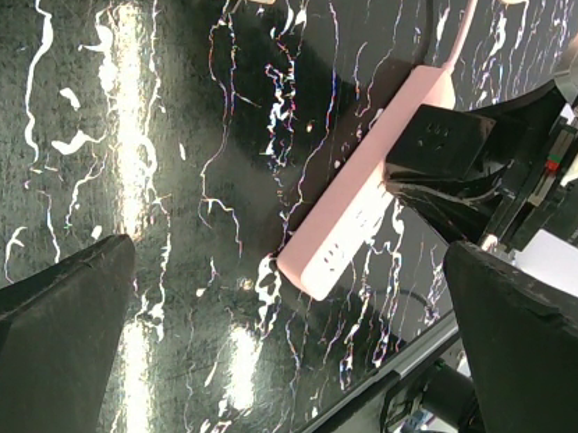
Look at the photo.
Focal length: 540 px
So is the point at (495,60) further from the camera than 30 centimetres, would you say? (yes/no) yes
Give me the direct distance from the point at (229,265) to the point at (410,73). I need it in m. 0.213 metres
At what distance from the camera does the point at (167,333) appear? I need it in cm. 33.0 centimetres
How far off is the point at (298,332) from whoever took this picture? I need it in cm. 44.3 centimetres
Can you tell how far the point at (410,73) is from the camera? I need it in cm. 42.6 centimetres
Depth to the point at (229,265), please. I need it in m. 0.349 metres
